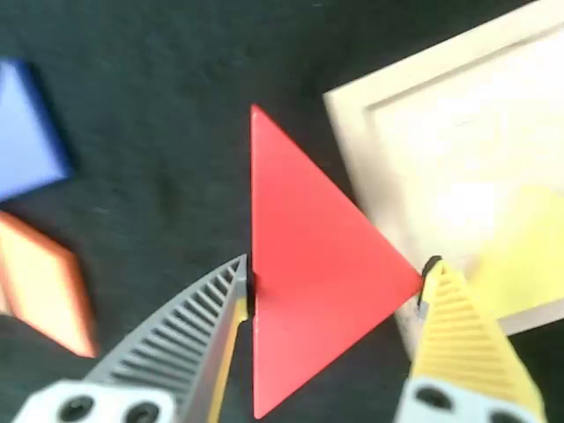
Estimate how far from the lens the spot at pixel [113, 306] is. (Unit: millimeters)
179 millimeters
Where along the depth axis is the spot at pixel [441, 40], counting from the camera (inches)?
5.8 inches
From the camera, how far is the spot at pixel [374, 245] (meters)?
0.113 meters
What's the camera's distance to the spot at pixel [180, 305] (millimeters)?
99 millimeters
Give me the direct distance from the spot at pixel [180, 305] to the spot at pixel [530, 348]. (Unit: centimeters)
16.2 centimeters
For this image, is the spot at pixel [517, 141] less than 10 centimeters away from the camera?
nope
